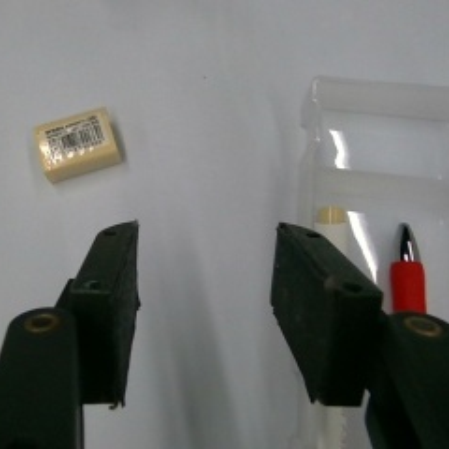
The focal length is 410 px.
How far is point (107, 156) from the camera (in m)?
0.172
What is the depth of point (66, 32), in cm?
20.4
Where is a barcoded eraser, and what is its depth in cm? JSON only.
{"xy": [77, 148], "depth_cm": 16.9}
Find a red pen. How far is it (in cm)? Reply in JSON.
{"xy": [406, 274], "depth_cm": 14.9}
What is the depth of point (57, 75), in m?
0.196
